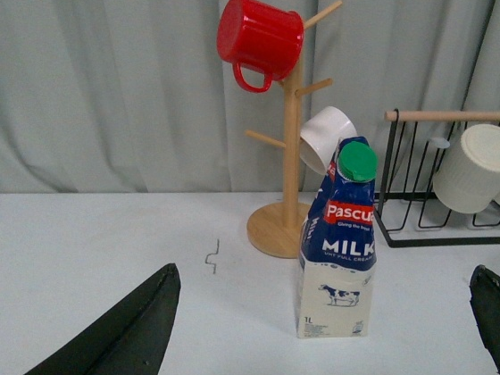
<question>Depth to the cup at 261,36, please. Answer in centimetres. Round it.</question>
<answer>34</answer>
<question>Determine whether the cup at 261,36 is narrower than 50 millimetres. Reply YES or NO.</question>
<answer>NO</answer>
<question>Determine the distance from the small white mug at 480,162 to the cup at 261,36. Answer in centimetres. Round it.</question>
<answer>29</answer>
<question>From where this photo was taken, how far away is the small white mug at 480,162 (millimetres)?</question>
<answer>414</answer>
